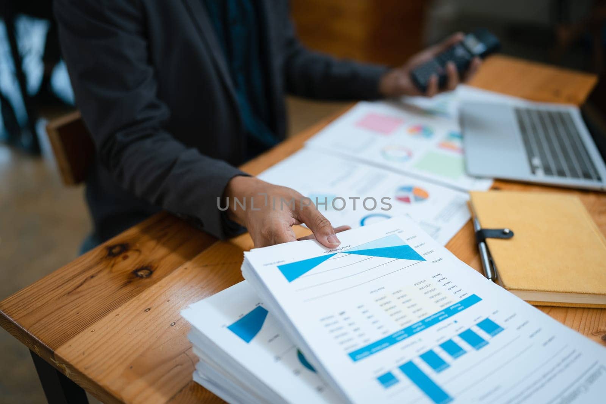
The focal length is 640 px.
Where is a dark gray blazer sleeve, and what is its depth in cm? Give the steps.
Position in the image: (324, 71)
Endpoints: (281, 49), (381, 97)
Size in the image = sqrt((381 - 281)**2 + (97 - 49)**2) = 111 px
Physical size ~ 21.9 cm
Distance from the camera = focal length * physical size / size in the image = 640 * 21.9 / 111 = 126.3 cm
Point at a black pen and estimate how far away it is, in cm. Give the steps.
Position in the image: (484, 254)
Endpoints: (474, 217), (491, 280)
Size in the image = sqrt((491 - 474)**2 + (280 - 217)**2) = 65 px
Physical size ~ 7.9 cm
Distance from the camera = focal length * physical size / size in the image = 640 * 7.9 / 65 = 77.8 cm
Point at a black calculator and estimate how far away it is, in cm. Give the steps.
Position in the image: (457, 56)
Endpoints: (413, 82), (494, 36)
Size in the image = sqrt((494 - 413)**2 + (82 - 36)**2) = 93 px
Physical size ~ 16.7 cm
Distance from the camera = focal length * physical size / size in the image = 640 * 16.7 / 93 = 114.9 cm
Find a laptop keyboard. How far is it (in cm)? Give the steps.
Position in the image: (554, 145)
Endpoints: (517, 107), (597, 180)
Size in the image = sqrt((597 - 517)**2 + (180 - 107)**2) = 108 px
Physical size ~ 17.3 cm
Distance from the camera = focal length * physical size / size in the image = 640 * 17.3 / 108 = 102.5 cm
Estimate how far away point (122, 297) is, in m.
0.737
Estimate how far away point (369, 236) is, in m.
0.737
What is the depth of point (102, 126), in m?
0.897
